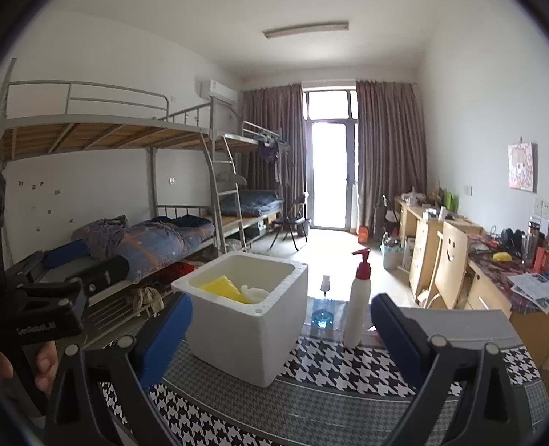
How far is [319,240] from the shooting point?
3375 millimetres

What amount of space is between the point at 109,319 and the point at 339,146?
3.938 meters

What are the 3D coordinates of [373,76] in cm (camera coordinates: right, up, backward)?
(165.8, 252.3, -292.5)

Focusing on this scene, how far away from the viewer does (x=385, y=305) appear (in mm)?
89

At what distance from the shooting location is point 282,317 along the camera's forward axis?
301 mm

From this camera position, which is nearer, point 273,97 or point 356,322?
point 356,322

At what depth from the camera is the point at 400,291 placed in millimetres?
1809

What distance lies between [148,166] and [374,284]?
283.3 centimetres

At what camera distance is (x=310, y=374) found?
0.301 meters

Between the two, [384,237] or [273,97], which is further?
[273,97]

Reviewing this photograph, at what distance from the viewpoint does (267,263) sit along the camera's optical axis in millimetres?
397

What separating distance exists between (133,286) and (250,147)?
94.03 inches

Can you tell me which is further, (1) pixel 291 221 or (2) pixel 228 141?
(1) pixel 291 221

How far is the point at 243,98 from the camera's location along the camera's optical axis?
386.2 centimetres

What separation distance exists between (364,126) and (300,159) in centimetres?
125.0

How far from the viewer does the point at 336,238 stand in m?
3.440

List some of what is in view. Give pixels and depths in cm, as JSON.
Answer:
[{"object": "box", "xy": [243, 332], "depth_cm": 25.2}, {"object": "small blue spray bottle", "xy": [323, 303], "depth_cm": 43.5}, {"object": "yellow sponge", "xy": [220, 287], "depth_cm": 31.5}, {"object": "white pump bottle", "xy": [357, 311], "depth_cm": 34.2}]

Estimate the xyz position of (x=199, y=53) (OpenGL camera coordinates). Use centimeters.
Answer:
(-119.9, 270.4, -262.0)
